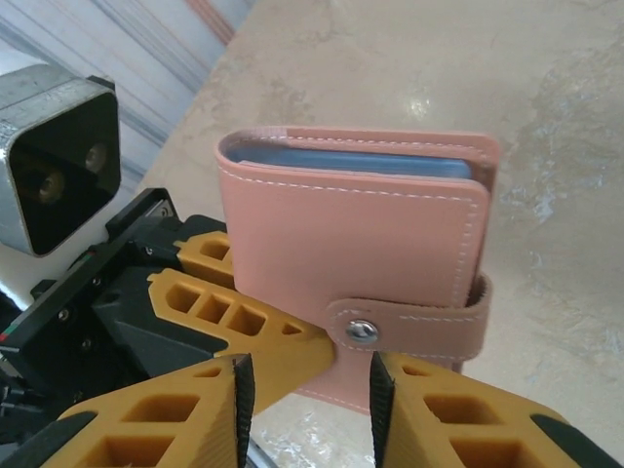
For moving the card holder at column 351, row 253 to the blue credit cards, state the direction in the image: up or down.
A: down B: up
B
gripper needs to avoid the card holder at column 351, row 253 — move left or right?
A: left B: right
A
